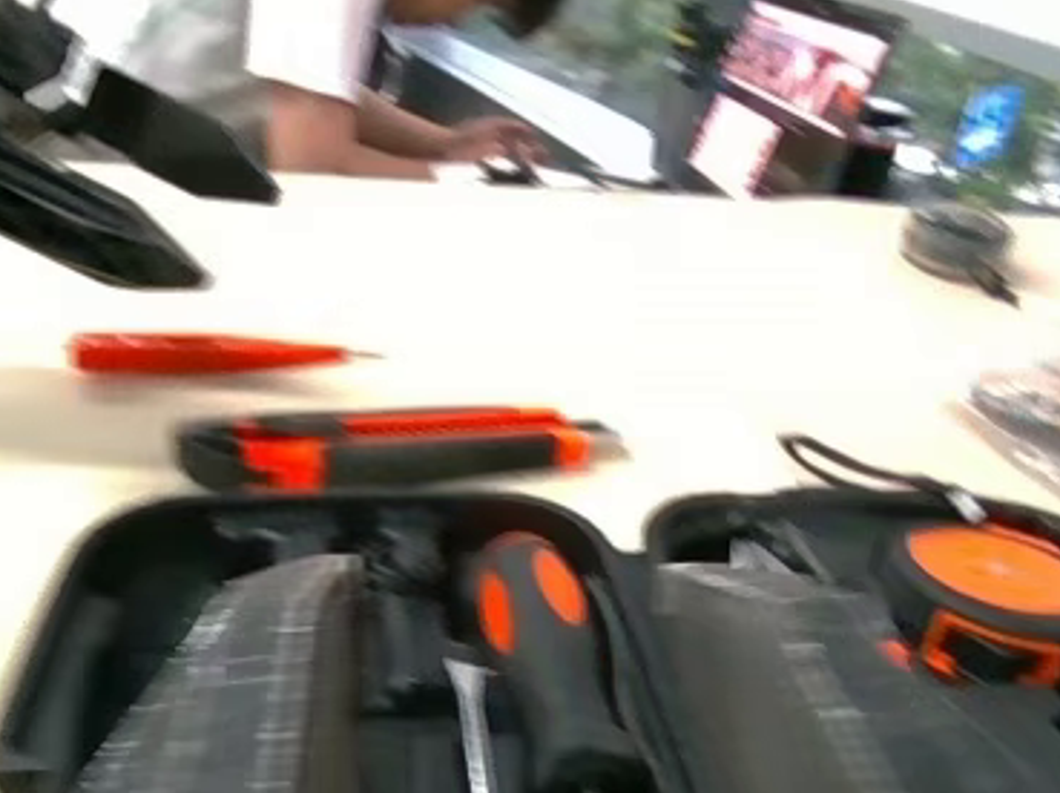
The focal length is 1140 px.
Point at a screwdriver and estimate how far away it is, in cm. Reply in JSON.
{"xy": [538, 624], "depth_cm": 27.3}
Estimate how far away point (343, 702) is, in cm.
8.9
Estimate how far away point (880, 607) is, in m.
0.297
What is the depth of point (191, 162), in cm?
38.5
